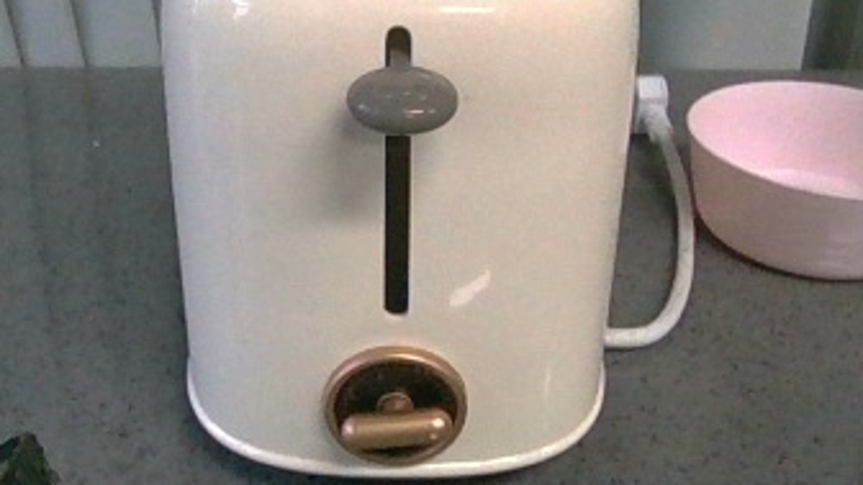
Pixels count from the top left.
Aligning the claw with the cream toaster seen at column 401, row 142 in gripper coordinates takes 0.1 inches left and 1.1 inches down.
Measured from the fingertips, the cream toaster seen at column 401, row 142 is 5.4 inches away.
